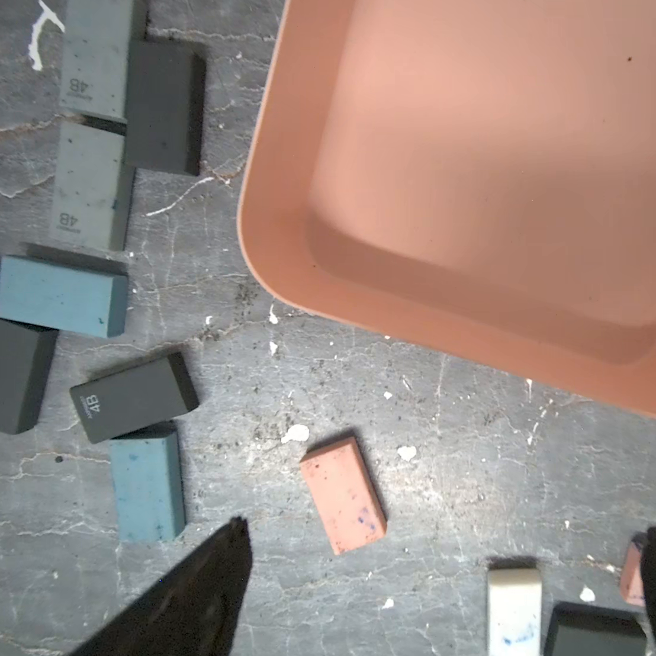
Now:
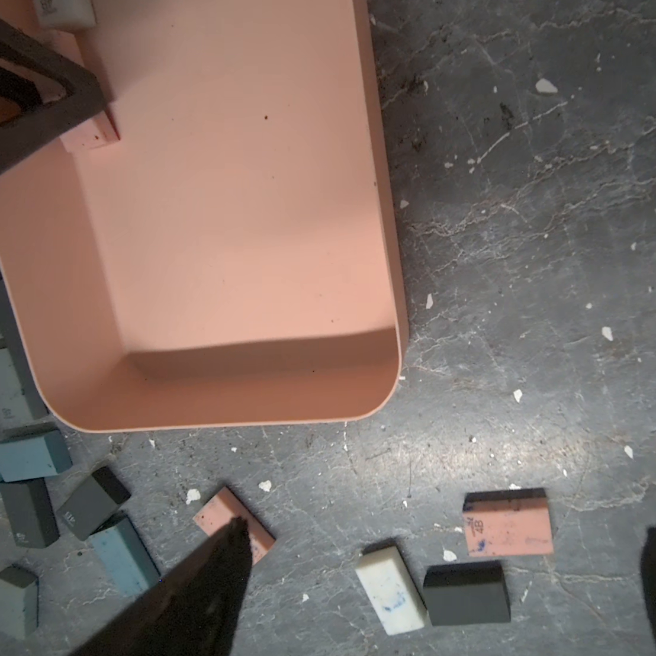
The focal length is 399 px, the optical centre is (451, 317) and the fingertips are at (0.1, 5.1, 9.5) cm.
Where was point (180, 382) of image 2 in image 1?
[362, 288]
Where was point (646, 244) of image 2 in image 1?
out of view
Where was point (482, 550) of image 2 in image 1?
[643, 599]
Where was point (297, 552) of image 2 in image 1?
[407, 545]
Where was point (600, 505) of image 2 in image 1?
out of view
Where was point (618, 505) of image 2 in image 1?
out of view
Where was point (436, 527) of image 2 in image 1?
[588, 560]
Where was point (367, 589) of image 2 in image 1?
[493, 612]
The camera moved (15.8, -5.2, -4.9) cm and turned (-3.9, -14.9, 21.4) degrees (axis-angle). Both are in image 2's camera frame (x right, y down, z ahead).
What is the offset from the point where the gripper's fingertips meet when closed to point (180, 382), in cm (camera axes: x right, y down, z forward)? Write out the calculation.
Same point in image 1: (362, 288)
Lens distortion: small
Corrected for the turn = (362, 288) rotated by (3.9, 14.9, -21.4) degrees = (455, 277)
Disparity in x = 455 − 180 = 275 px
Pixels from centre = 455 − 451 = 4 px
Depth = (focal length × move right − pixels from centre × move ahead) / disparity = (399 × 15.8 − 4 × (-4.9)) / 275 = (6304.2 − (-19.6)) / 275 = 6323.8 / 275 = 23.0 cm
Right of the camera ≈ -15.6 cm
Down from the camera ≈ 3.5 cm
Offset = (right, down, depth) − fingertips = (-15.6, 3.5, 23.0) − (0.1, 5.1, 9.5) = (-15.7, -1.6, 13.5) cm
Is that point where the fingertips would close? no
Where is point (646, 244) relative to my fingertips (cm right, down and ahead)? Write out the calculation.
Same point in image 1: out of view, so can't triangulate
Depth ≈ 17.9 cm
Right of the camera ≈ 8.8 cm
Down from the camera ≈ -3.1 cm
Offset = (right, down, depth) − fingertips = (8.8, -3.1, 17.9) − (0.1, 5.1, 9.5) = (8.7, -8.2, 8.4) cm
Is that point where the fingertips would close? no
